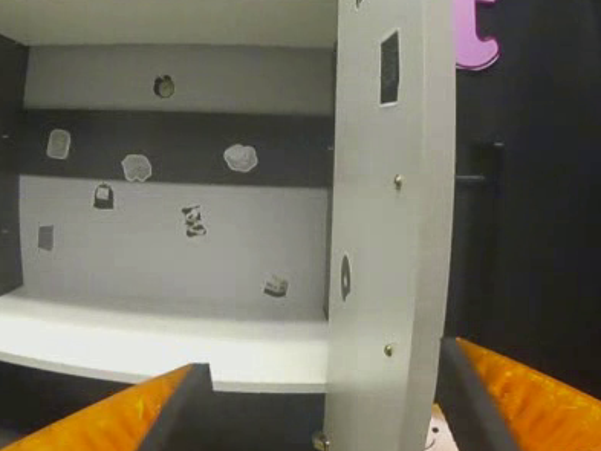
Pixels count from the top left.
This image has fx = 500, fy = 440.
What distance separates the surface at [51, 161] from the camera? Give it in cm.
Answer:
71.6 cm.
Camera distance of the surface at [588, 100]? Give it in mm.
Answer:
971 mm.
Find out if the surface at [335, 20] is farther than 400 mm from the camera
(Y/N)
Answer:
Y.
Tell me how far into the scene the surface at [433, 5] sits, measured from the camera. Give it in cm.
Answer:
20.6 cm.
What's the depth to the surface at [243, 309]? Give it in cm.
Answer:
74.3 cm.
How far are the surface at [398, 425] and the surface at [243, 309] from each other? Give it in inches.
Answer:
20.4 in.
